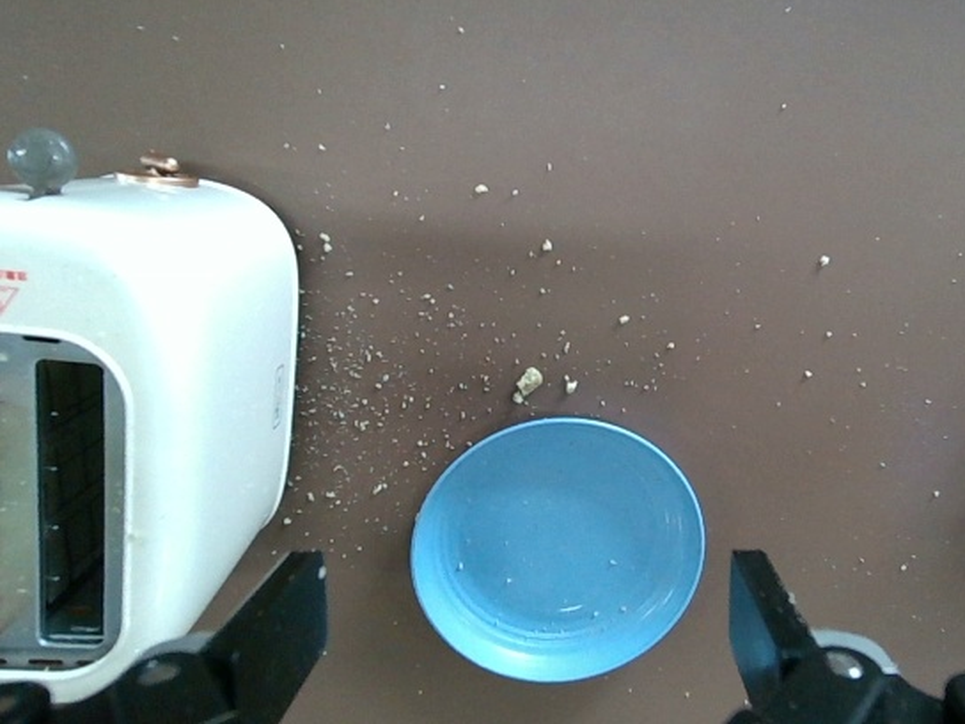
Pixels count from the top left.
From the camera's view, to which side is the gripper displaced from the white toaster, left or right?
Right.
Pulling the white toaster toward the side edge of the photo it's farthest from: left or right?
Right.
